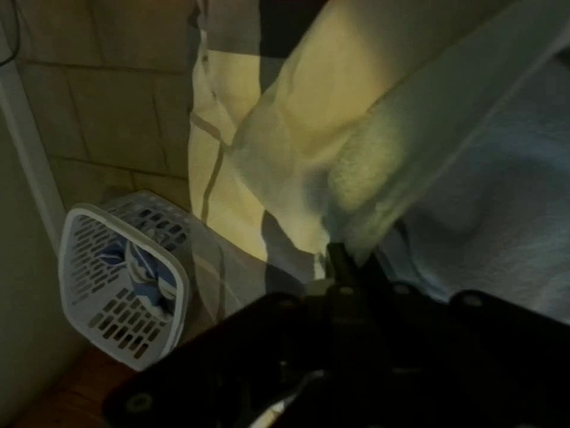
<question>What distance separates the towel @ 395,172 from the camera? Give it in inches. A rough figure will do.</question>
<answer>6 in.</answer>
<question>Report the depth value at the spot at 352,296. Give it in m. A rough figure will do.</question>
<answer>0.12 m.</answer>
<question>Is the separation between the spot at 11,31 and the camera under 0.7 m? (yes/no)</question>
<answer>No.</answer>
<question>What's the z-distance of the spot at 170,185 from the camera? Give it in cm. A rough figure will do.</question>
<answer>143 cm.</answer>
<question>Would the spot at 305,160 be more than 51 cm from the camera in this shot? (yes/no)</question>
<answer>No.</answer>
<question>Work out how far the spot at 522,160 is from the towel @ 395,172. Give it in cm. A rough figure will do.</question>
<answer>5 cm.</answer>
